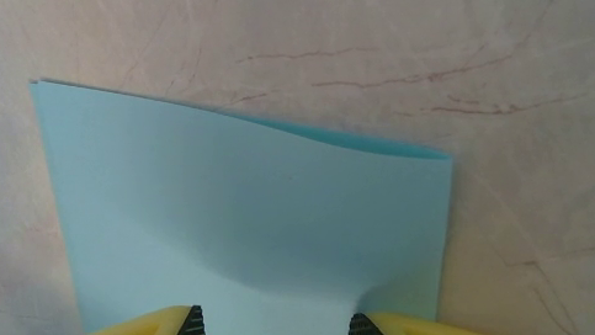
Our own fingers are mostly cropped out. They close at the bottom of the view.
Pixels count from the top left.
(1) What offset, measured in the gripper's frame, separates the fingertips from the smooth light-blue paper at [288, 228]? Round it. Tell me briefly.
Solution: Looks like 0.00 m right, 0.02 m up and 0.01 m forward.
